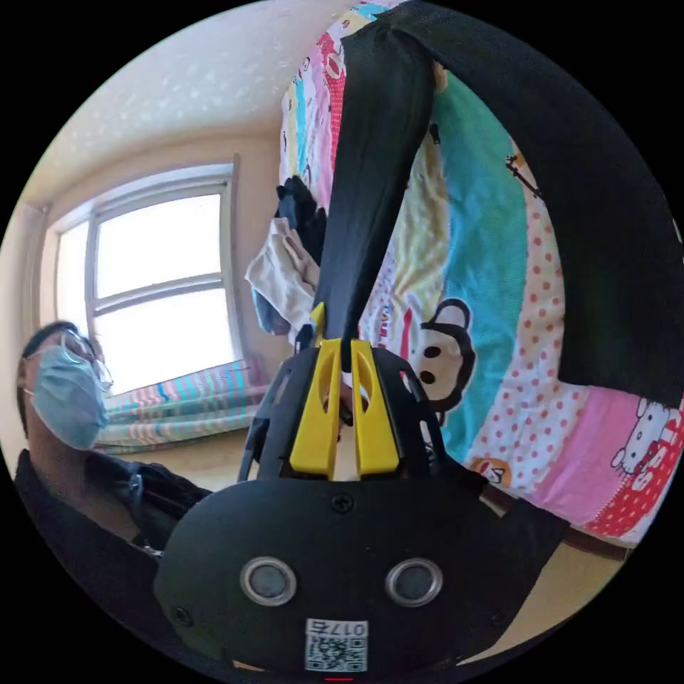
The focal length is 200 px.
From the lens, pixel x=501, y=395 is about 20.6 centimeters away.
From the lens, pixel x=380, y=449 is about 6.4 centimeters away.
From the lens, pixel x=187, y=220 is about 97.5 centimeters away.
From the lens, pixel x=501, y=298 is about 19.4 centimeters away.
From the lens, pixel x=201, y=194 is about 94.8 centimeters away.
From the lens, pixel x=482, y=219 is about 18.8 centimeters away.
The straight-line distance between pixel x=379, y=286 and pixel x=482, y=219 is 25.0 centimeters.
